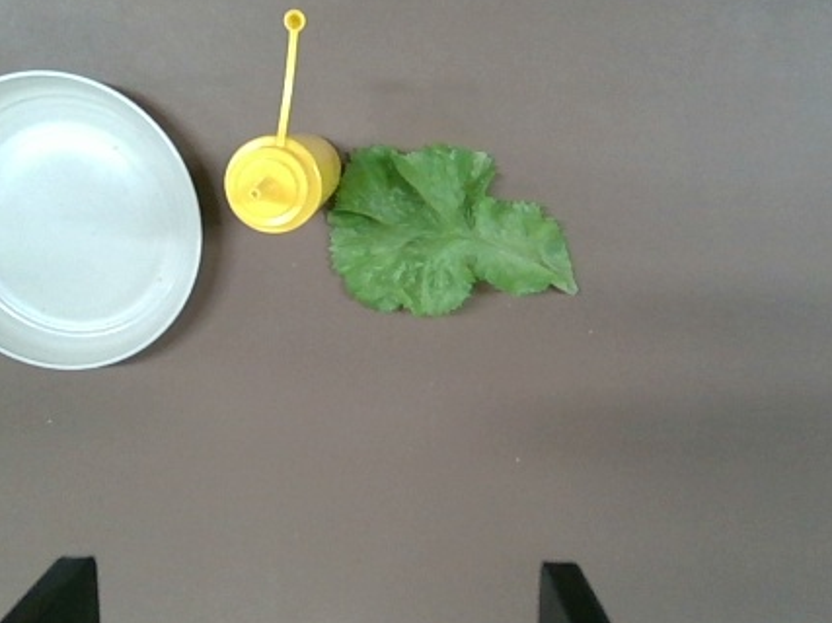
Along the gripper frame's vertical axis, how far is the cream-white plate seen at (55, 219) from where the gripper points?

7.7cm up

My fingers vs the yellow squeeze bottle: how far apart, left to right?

3.1cm left

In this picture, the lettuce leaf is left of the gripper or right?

right

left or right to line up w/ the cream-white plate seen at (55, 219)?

left

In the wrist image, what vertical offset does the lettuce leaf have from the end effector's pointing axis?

6.8cm up

